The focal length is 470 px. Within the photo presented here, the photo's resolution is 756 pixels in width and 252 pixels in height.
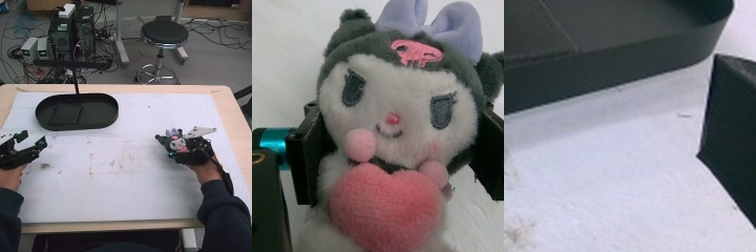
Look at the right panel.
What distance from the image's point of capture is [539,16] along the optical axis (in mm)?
304

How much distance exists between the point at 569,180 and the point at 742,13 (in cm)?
25.2

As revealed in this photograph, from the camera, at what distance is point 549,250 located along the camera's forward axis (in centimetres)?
18.0

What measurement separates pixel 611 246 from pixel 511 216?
41 mm

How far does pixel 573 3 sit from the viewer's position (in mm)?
336

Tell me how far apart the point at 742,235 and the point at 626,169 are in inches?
2.15

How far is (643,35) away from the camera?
0.33m

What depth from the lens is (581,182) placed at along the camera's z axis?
0.21 m

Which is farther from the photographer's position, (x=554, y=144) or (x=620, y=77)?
(x=620, y=77)

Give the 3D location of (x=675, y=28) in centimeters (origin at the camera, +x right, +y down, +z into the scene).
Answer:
(3.1, -7.0, 34.7)

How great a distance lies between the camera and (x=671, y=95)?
284 millimetres

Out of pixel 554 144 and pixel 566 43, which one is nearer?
pixel 554 144

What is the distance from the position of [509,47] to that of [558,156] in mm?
84

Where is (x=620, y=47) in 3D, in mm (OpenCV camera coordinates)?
(-6, -42, 252)

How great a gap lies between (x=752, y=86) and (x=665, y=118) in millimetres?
166

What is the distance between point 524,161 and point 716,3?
208 mm

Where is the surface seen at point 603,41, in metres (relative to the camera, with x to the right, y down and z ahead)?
(-0.018, -0.055, 0.306)

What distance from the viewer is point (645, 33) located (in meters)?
0.33

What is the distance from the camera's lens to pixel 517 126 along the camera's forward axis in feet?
0.74

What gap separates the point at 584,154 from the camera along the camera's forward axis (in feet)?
0.74
